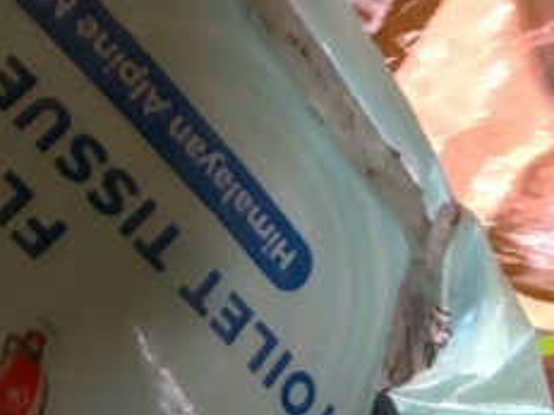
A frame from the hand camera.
Estimate how far the surface at <277, 353> lies from the surface at <406, 10> in the physical scene.

approximately 5.6 inches

I'd like the distance from the camera to the surface at <277, 353>.

approximately 2.3 inches

Estimate how far from the lens the surface at <209, 267> is.

approximately 2.2 inches

How much farther from the viewer is the surface at <488, 25> than the surface at <241, 130>?

approximately 5.2 inches

Which is closer to where the photo was taken from, the surface at <406, 10> or the surface at <190, 334>?

the surface at <190, 334>

I need to know if the surface at <243, 22> is closer than 1.4 inches to the camera.

no

what's the real distance the surface at <243, 22> to the surface at <488, 25>

approximately 5.7 inches

